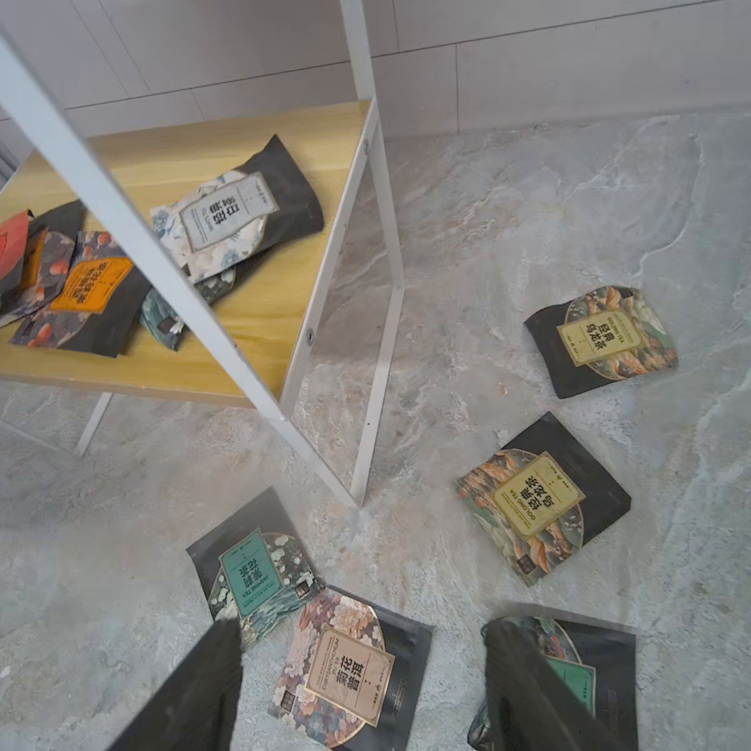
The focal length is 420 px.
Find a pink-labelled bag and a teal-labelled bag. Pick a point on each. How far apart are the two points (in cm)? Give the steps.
Pink-labelled bag: at (352, 670), depth ~ 27.3 cm
Teal-labelled bag: at (253, 579), depth ~ 31.3 cm
Offset in the image plane ~ 8.4 cm
Depth offset = 31.3 - 27.3 = 4.0 cm
Straight-line distance = sqrt(offset in the image plane**2 + depth offset**2) = sqrt(8.4**2 + 4.0**2) = 9.3 cm
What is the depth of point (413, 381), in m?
0.36
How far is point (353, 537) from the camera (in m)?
0.31
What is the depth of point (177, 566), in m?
0.34
